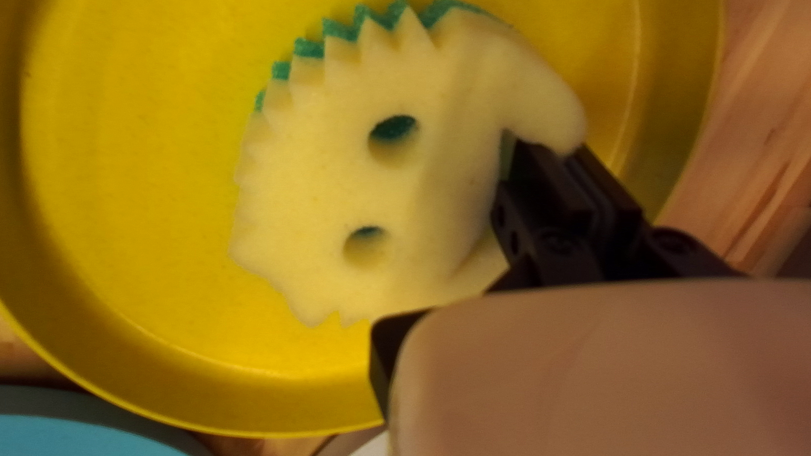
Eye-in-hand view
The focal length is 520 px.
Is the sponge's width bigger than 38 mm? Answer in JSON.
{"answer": true}
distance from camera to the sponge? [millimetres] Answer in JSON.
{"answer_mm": 134}
